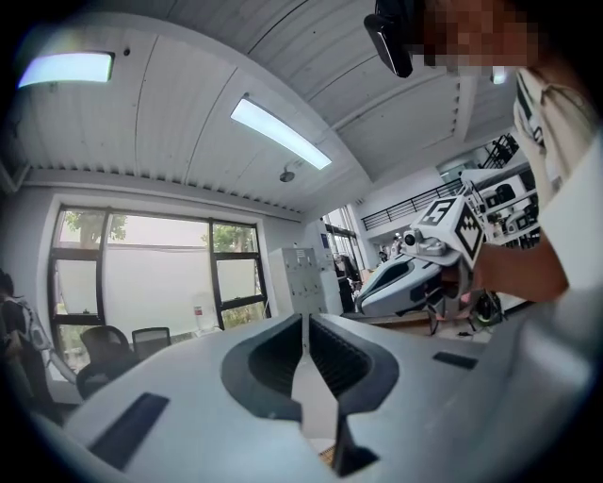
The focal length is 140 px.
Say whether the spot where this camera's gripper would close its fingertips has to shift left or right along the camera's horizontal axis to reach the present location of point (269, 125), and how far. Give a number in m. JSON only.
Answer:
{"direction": "left", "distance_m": 0.286}

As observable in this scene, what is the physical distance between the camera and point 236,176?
6.373 feet

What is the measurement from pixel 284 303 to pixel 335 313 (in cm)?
121.9

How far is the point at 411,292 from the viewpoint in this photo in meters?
0.12

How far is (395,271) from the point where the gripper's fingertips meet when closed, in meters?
0.13

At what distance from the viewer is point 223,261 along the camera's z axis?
7.472 ft

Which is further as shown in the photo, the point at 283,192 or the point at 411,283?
the point at 283,192

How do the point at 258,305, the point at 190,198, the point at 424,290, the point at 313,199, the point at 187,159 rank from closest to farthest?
the point at 424,290
the point at 187,159
the point at 190,198
the point at 258,305
the point at 313,199

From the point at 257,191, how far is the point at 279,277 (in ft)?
5.22

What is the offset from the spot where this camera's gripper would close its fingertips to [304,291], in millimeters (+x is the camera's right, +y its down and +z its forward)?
(29, 839, 2328)

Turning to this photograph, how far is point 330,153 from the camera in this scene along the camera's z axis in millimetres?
1877

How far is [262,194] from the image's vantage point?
8.345ft

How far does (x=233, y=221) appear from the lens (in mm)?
2606

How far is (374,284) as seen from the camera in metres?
0.16

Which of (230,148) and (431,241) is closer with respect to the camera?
(431,241)

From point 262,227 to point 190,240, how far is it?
4.380 ft

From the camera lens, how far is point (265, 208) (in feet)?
9.17

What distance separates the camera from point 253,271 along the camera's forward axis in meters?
2.66

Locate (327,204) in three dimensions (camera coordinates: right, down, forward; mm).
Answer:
(565, -862, 3151)

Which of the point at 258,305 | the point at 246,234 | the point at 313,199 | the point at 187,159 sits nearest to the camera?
the point at 187,159

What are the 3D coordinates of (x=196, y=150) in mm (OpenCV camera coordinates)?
(-1279, -1102, 1292)

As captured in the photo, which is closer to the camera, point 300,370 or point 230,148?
point 230,148

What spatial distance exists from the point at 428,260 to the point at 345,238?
6203 millimetres

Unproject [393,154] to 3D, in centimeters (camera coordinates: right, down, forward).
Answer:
(158.5, -153.6, 199.8)

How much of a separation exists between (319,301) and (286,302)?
71.0cm

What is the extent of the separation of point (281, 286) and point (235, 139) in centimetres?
223.9

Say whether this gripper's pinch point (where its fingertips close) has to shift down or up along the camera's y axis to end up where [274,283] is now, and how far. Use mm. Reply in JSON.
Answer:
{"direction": "down", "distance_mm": 696}
